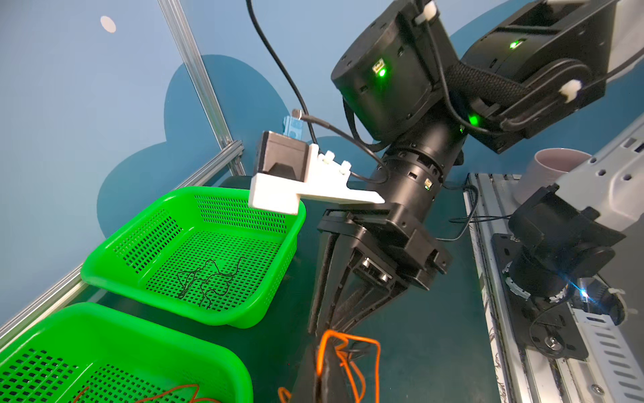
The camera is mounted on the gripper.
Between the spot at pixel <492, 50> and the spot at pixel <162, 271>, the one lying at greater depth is the spot at pixel <162, 271>.
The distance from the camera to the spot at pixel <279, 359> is 32.6 centimeters.
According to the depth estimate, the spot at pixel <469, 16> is 42.2 centimeters from the camera.
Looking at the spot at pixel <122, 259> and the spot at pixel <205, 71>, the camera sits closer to the spot at pixel <122, 259>.
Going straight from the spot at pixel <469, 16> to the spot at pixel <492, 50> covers 39.5 centimeters.
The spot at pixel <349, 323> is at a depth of 16.5 centimeters.
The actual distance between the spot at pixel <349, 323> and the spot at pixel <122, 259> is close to 48.2 centimeters.
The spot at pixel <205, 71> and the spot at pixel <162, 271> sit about 50.7 centimeters from each other.
